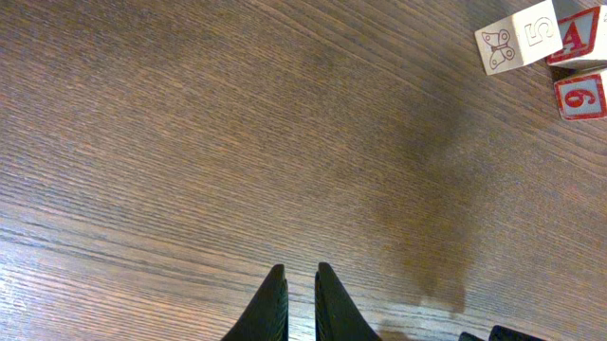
Check if the surface at x=468, y=155 is closer to camera than the surface at x=229, y=187. Answer yes or no. no
the depth at the surface at x=289, y=246? Use mm. Just the number. 192
From this vantage point, how far off is the surface at x=341, y=241? Use mm. Just the number. 199
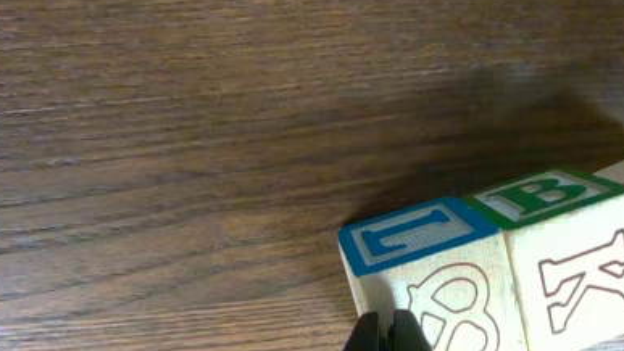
the depth at the surface at x=133, y=95? Use mm. Just the number. 119
From this vantage point, how far off is the surface at x=423, y=184? Use mm. Just the number. 126
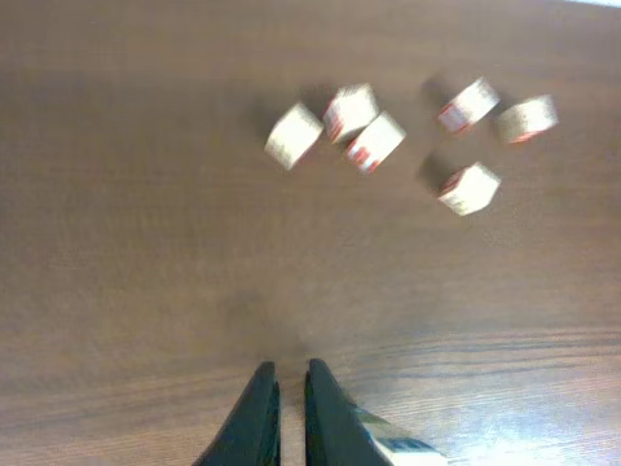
the depth at the surface at x=450, y=205? Use mm. Just the number. 410
From this vantage point, how far off is the surface at x=8, y=277? Use mm. Just the number. 293
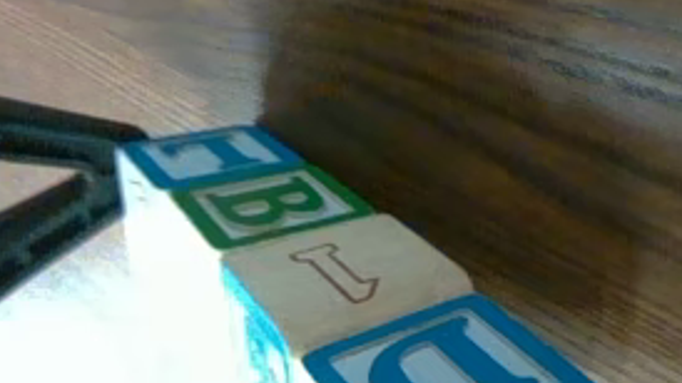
the depth at the surface at x=207, y=123? Use mm. Just the number. 214
From this vantage point, how far off is the surface at x=217, y=6? Use mm. Just the number. 196
